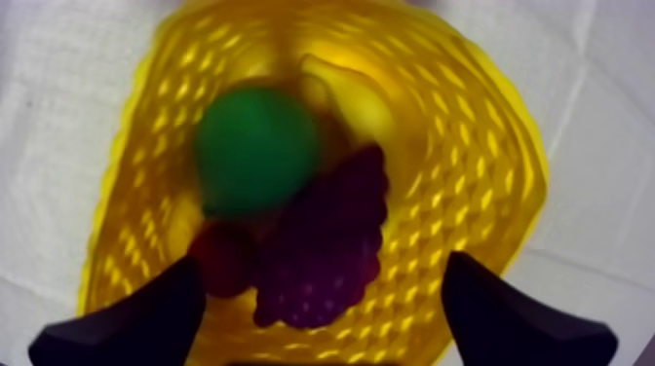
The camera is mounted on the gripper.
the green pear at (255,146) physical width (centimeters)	6
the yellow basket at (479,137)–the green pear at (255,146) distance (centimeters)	11
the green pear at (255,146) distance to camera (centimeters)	17
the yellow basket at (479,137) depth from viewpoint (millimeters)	190
